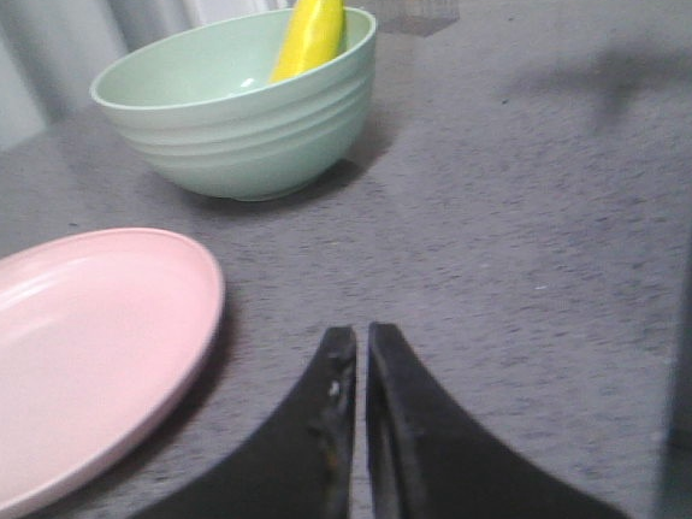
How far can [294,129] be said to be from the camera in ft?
1.133

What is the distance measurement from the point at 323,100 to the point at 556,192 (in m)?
0.157

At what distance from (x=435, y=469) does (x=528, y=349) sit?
0.714ft

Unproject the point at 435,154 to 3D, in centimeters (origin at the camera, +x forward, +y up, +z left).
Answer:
(43.9, 7.8, -6.7)

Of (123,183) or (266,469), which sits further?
(123,183)

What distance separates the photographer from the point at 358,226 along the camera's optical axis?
0.376 metres

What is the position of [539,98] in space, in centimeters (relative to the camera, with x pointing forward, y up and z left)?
(48.8, 13.5, -16.2)

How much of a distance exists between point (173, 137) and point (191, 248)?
0.065 meters

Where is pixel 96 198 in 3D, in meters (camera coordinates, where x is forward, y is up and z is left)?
(0.476, 0.049, 0.198)

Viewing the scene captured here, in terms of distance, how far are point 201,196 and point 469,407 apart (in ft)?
0.900

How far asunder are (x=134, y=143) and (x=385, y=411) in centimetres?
32.5

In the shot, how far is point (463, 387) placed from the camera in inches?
10.25

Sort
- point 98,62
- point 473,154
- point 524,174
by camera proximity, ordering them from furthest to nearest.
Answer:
point 98,62 > point 473,154 > point 524,174

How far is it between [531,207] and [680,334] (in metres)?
0.120

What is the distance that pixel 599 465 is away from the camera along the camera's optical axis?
0.221 meters

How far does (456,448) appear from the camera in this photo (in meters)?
0.071

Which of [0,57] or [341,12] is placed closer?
[341,12]

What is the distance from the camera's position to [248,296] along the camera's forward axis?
338 mm

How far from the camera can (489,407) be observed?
0.249 m

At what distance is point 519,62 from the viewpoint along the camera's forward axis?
0.562 meters

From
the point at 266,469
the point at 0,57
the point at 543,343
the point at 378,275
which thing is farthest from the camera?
the point at 0,57

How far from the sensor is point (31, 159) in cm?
56.7

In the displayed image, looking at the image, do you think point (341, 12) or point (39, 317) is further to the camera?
point (341, 12)
